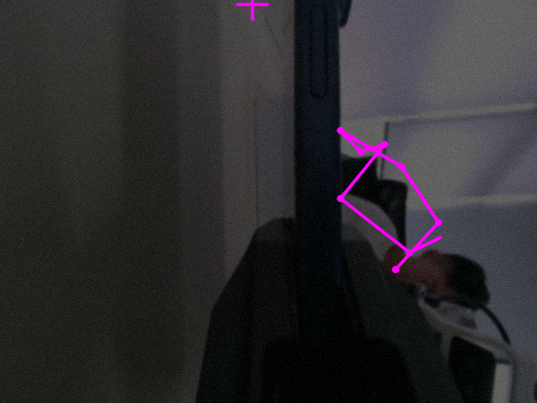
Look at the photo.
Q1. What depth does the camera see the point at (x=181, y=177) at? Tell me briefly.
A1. About 129 millimeters.

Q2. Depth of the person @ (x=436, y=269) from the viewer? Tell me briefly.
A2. About 900 millimeters.

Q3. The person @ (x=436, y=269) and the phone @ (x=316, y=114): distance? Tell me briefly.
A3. They're about 950 millimeters apart.

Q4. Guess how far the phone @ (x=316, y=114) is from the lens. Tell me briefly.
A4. 67 millimeters, roughly.

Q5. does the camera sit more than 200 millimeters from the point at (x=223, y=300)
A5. No

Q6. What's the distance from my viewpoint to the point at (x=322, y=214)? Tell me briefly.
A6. Its depth is about 66 millimeters.

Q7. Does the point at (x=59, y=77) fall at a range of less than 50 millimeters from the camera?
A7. No

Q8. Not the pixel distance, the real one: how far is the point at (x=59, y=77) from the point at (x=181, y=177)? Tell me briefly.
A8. About 58 millimeters.

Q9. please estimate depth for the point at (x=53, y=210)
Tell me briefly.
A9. That's 74 millimeters.

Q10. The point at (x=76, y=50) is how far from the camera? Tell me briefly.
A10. 81 millimeters from the camera.

